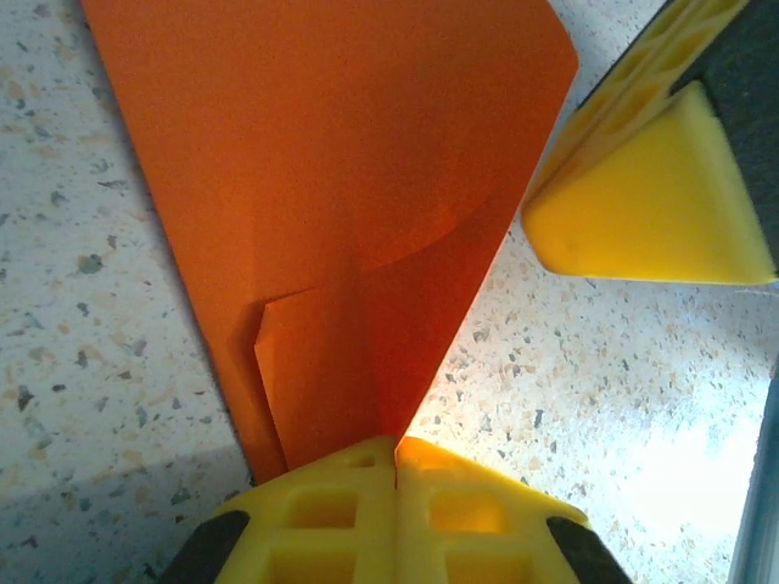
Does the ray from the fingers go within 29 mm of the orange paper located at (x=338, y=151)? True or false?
False.

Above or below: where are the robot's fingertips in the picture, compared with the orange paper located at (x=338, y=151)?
Below.

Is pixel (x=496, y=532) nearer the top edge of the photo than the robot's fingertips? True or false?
False.

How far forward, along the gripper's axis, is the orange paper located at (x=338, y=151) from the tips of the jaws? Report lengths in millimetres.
48 mm.

